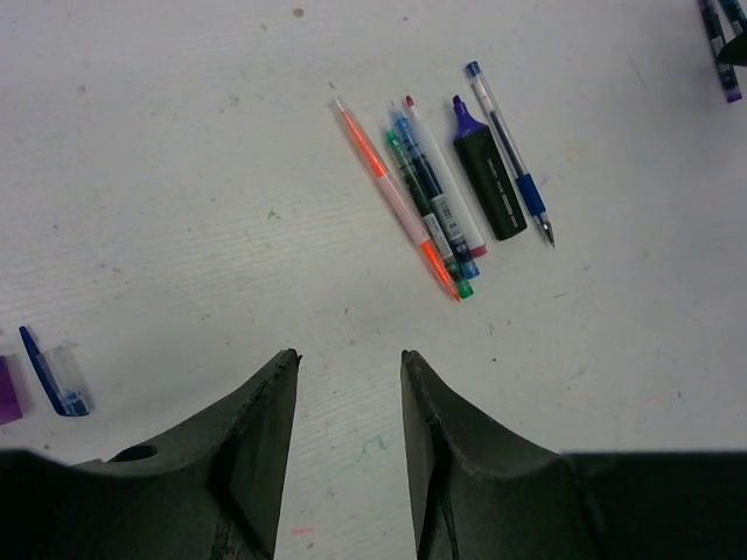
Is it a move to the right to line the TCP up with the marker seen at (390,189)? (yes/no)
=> yes
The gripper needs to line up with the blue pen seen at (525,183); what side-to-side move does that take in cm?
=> From here, 10.9 cm to the right.
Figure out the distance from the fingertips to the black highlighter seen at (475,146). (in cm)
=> About 19.4 cm straight-line.
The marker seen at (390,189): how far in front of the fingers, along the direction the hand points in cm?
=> Roughly 14.7 cm ahead of the tips.
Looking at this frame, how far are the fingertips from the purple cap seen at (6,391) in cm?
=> That's about 17.4 cm.
